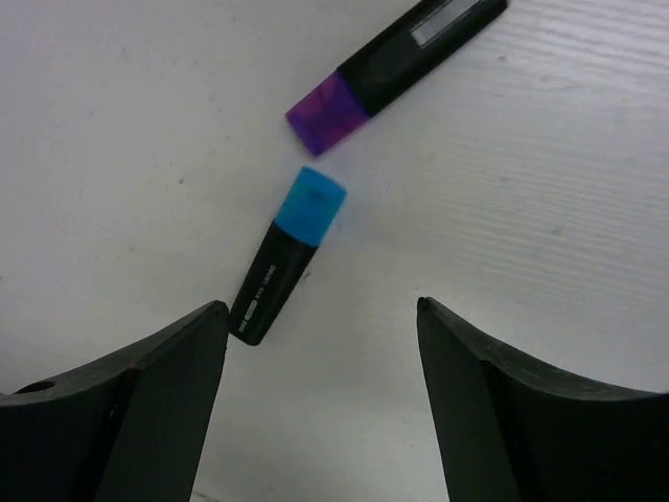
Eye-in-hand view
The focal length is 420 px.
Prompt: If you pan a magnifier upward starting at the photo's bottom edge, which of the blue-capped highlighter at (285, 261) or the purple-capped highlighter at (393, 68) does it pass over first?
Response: the blue-capped highlighter

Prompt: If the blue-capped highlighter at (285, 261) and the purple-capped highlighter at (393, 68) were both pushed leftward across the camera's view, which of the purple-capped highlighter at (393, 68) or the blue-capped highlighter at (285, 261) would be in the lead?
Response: the blue-capped highlighter

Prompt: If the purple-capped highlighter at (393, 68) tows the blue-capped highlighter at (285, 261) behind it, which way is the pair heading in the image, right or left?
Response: right

